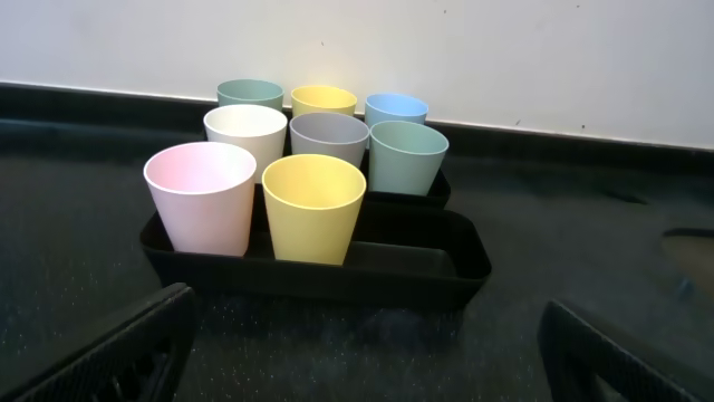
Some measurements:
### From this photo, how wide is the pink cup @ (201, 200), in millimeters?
65 millimeters

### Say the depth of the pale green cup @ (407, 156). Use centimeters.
31.6 centimeters

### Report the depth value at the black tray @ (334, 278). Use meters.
0.258 meters

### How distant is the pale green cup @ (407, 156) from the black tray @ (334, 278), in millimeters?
127 millimeters

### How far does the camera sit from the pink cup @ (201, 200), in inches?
9.1 inches

